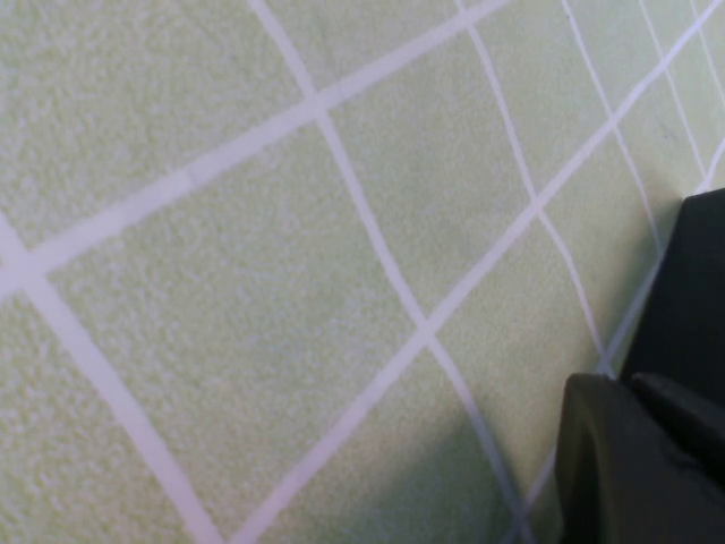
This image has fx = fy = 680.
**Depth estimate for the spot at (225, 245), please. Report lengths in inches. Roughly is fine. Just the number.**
3

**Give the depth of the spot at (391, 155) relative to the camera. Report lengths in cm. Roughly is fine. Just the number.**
11

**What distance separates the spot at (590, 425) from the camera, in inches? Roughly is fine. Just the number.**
4

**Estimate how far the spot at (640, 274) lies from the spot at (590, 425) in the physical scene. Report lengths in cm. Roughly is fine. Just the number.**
9

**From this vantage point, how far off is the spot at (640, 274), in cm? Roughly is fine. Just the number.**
17

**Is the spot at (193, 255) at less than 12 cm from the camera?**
Yes.

